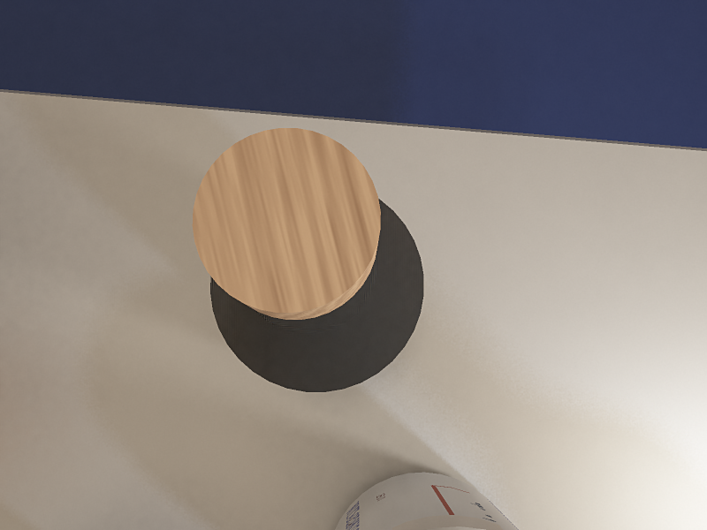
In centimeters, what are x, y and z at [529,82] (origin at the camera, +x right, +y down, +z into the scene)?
(24.7, -25.5, 106.4)

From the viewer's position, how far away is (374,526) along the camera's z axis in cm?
25.1

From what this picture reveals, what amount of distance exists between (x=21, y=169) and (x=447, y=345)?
0.711ft

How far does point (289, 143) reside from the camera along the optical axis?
4.83 inches

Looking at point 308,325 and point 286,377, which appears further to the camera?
point 286,377

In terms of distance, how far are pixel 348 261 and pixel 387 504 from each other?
0.18 metres

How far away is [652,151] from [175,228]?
228 mm

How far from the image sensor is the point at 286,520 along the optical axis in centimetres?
33.8

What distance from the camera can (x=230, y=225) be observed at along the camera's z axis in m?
0.12

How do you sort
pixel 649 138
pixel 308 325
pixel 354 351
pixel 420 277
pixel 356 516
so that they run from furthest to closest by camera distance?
pixel 649 138, pixel 356 516, pixel 420 277, pixel 354 351, pixel 308 325

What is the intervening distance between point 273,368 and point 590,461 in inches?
7.87

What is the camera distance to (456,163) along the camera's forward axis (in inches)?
14.15

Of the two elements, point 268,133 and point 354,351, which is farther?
point 354,351

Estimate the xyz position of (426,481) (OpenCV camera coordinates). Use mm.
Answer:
(29, 87, 306)

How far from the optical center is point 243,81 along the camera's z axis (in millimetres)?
1067

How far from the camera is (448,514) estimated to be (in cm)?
23.7

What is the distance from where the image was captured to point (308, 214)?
121 mm
